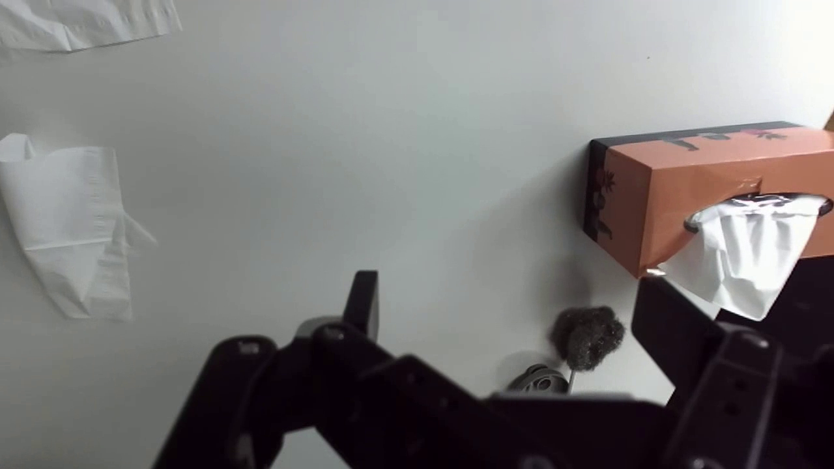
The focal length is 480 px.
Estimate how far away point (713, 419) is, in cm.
8.2
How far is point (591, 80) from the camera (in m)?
0.52
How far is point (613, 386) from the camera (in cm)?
70.8
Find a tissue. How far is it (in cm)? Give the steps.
Location: (731, 266)
Edges: (699, 212), (794, 265)
Span in the image = sqrt((794 - 699)^2 + (265 - 212)^2) = 109 px
Physical span: about 9.8 cm
Distance from the camera = focal length * physical span / span in the image = 480 * 9.8 / 109 = 43.2 cm
